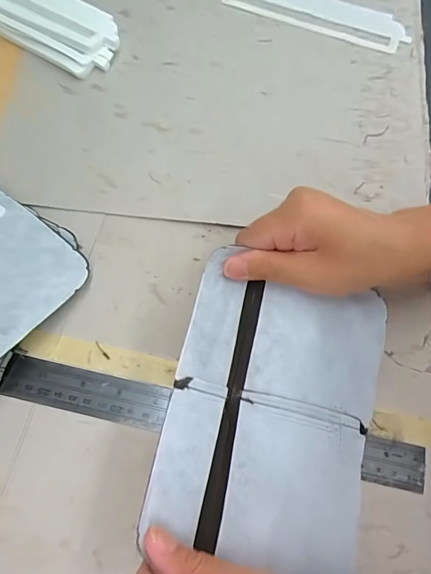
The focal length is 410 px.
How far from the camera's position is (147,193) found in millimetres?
339

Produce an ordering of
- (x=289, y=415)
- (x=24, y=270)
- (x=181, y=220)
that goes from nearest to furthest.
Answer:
(x=289, y=415) → (x=24, y=270) → (x=181, y=220)

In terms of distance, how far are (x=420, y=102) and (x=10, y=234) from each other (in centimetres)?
36.2

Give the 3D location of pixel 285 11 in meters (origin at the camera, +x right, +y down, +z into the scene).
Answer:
(0.069, -0.267, 0.425)

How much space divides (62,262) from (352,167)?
242 mm

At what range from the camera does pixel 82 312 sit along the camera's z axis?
297 millimetres

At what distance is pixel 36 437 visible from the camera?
262 millimetres

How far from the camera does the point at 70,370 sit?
0.917 ft

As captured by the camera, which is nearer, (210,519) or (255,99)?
(210,519)

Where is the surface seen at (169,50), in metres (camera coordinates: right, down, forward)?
(-0.042, -0.217, 0.401)

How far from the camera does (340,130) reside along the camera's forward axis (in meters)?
0.364

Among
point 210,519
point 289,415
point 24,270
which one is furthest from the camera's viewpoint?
point 24,270

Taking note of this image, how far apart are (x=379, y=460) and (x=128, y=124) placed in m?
0.326

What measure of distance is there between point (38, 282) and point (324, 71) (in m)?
0.317

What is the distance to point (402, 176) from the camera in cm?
34.7

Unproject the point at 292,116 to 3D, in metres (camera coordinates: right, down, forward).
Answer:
(0.068, -0.148, 0.374)

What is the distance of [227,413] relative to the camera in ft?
0.773

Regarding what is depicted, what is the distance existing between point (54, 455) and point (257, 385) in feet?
0.453

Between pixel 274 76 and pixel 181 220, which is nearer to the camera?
pixel 181 220

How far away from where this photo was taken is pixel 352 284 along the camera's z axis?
256mm

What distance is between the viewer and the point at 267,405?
0.236 m

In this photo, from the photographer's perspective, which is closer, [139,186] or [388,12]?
[139,186]

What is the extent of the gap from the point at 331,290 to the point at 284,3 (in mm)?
325
